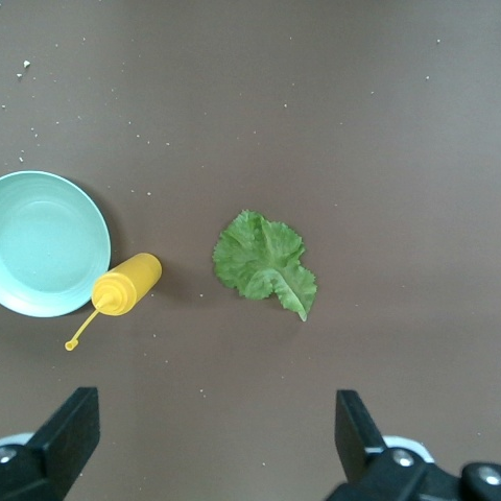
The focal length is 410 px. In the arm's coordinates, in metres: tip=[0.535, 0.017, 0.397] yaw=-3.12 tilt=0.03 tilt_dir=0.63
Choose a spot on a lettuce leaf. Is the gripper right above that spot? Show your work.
Lettuce leaf: at (258, 251)
Spot straight below the gripper: (245, 257)
Error right in the picture ≈ 0.018 m
Error up in the picture ≈ 0.009 m
Picture right, in the arm's axes = (cos(yaw), sin(yaw)) = (cos(-3.12), sin(-3.12)) = (-1.000, -0.022)
Picture up, in the arm's axes = (-sin(yaw), cos(yaw)) = (0.022, -1.000)
Move = error right × picture right + error up × picture up = 0.018 × (-1.000, -0.022) + 0.009 × (0.022, -1.000) = (-0.018, -0.009) m
Goal = tip + move = (0.535, 0.017) + (-0.018, -0.009) = (0.517, 0.008) m
Length of the move = √((-0.018)² + (-0.009)²) = 0.02012 m
Lined up (within 0.02 m)? 0.02012 ≥ 0.02, so no
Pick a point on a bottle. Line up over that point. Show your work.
Bottle: at (121, 287)
Spot straight below the gripper: (245, 257)
Error right in the picture ≈ -0.125 m
Error up in the picture ≈ -0.008 m
Picture right, in the arm's axes = (cos(yaw), sin(yaw)) = (cos(-3.12), sin(-3.12)) = (-1.000, -0.022)
Picture up, in the arm's axes = (-sin(yaw), cos(yaw)) = (0.022, -1.000)
Move = error right × picture right + error up × picture up = -0.125 × (-1.000, -0.022) + (-0.008) × (0.022, -1.000) = (0.125, 0.011) m
Goal = tip + move = (0.535, 0.017) + (0.125, 0.011) = (0.660, 0.028) m
Length of the move = √(0.125² + 0.011²) = 0.125 m
Lined up already (within 0.02 m)? 0.125 ≥ 0.02, so no
